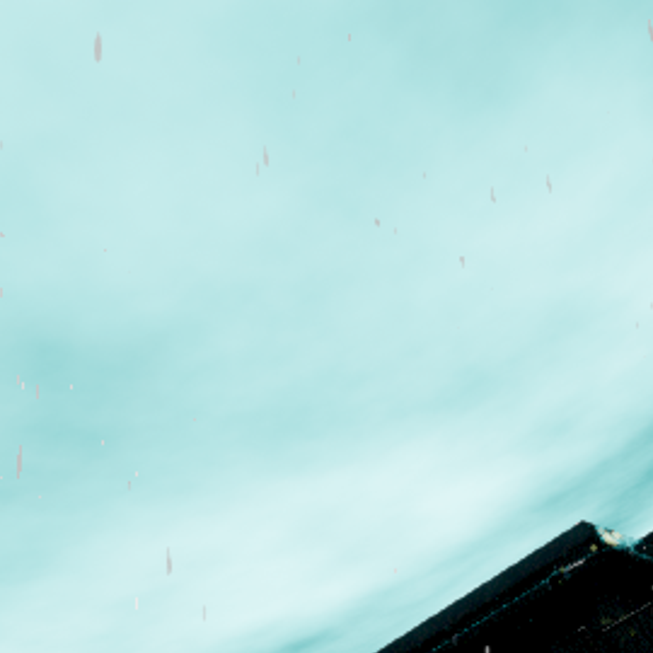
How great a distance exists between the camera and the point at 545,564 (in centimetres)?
2906

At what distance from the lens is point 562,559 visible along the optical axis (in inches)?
1158

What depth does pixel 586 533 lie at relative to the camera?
28.4 meters

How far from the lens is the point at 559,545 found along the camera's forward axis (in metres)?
29.0
